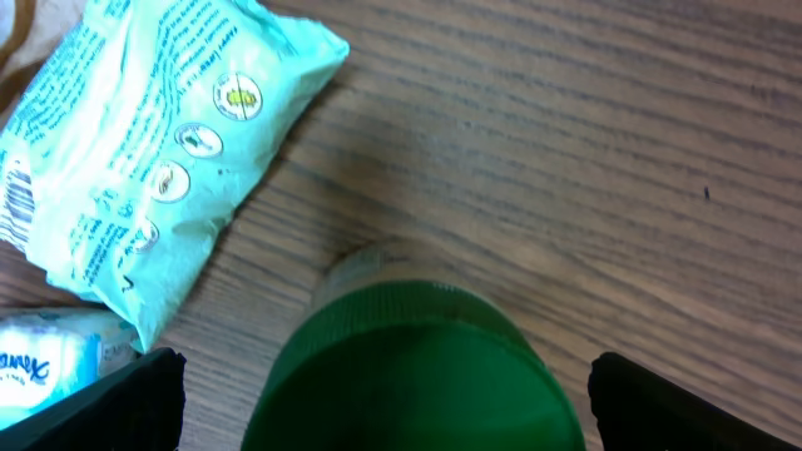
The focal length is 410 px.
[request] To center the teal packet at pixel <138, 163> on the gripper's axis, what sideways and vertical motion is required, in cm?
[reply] left 7.9 cm, then up 3.7 cm
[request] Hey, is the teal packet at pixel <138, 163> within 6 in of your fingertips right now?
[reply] yes
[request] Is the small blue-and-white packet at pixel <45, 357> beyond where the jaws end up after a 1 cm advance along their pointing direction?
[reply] yes
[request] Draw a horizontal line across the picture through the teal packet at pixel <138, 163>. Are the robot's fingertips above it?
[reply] no
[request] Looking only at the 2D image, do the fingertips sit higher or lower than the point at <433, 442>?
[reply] higher
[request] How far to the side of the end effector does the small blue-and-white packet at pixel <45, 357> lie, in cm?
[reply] left 11.1 cm
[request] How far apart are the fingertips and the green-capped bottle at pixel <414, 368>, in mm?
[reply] 28 mm
